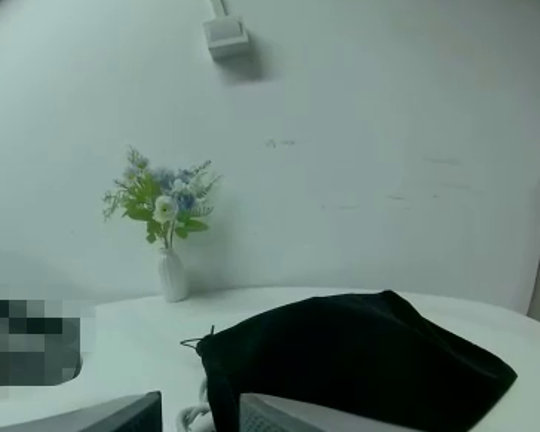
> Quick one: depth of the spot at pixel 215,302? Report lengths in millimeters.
around 460 mm
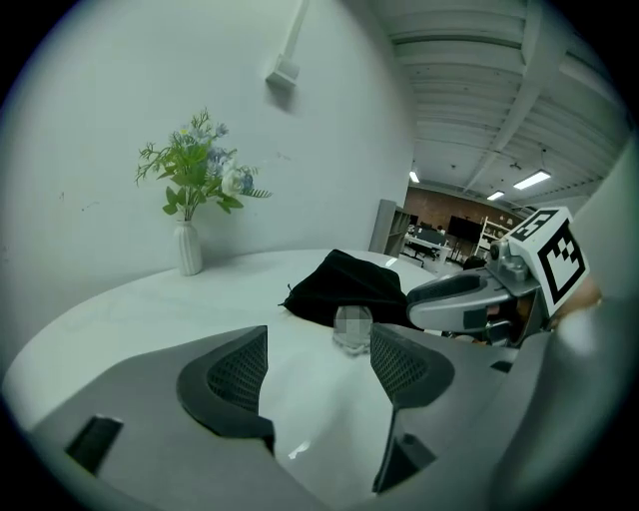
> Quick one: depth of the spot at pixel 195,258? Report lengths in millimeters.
around 309 mm
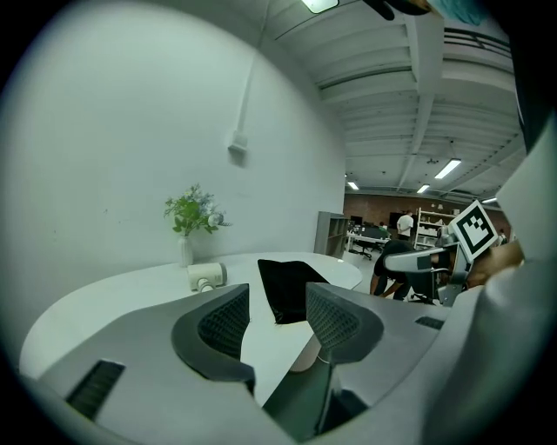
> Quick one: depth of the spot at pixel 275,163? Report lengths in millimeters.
around 866 mm
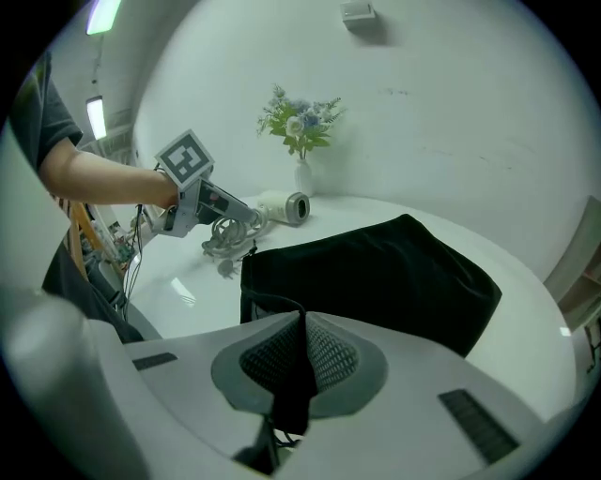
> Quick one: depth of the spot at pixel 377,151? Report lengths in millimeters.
around 351 mm
